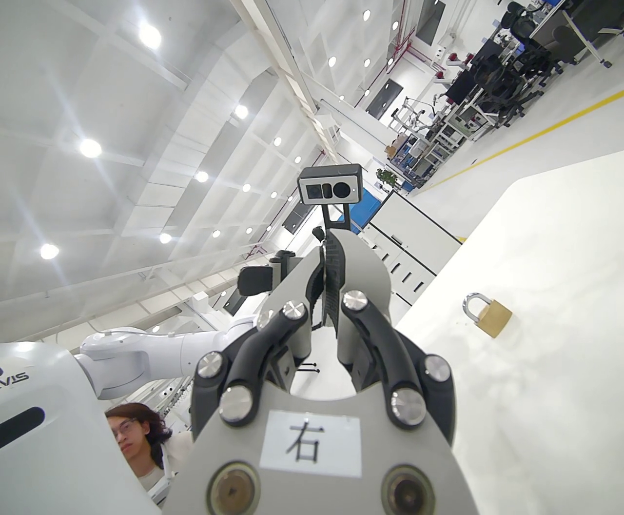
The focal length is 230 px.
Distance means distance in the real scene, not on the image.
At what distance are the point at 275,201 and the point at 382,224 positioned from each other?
183.38 inches

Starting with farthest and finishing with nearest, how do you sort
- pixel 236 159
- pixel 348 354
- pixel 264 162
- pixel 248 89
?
1. pixel 264 162
2. pixel 236 159
3. pixel 248 89
4. pixel 348 354

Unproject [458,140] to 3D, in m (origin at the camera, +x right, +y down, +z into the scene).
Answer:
(3.146, -2.397, 5.090)

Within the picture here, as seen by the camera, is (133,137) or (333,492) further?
(133,137)

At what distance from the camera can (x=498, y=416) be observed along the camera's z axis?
22.8 cm

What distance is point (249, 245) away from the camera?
6390 mm

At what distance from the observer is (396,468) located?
46mm

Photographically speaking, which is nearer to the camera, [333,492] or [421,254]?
[333,492]

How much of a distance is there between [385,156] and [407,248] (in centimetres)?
382.7

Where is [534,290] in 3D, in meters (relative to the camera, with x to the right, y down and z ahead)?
(0.284, 0.056, 0.293)

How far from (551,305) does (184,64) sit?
3482 millimetres

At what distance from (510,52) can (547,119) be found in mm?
1792

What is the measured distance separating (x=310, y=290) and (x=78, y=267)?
432.5 centimetres

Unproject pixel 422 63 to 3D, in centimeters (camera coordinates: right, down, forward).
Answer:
(266.3, -466.5, 562.3)

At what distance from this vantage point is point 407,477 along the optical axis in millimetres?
44

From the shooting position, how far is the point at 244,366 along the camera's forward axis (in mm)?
67

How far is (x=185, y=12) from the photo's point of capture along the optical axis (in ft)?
6.793

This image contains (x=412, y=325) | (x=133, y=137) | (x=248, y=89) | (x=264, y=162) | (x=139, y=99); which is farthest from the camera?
(x=264, y=162)

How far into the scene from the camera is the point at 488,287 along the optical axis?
387 millimetres

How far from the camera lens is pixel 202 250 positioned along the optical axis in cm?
511.3

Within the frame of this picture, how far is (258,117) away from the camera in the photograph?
12.957 feet

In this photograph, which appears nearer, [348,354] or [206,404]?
[206,404]

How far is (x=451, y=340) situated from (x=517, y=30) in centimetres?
446.2
